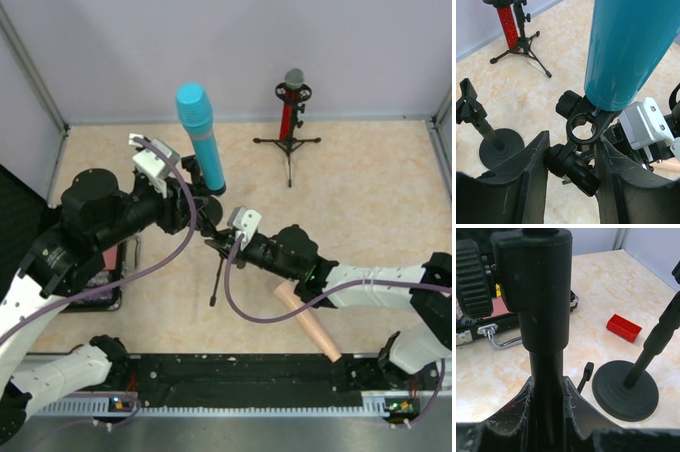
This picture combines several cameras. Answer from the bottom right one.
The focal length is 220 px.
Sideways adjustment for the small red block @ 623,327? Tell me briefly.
13.7 cm right, roughly.
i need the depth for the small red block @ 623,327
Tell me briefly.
Close to 44.5 cm.
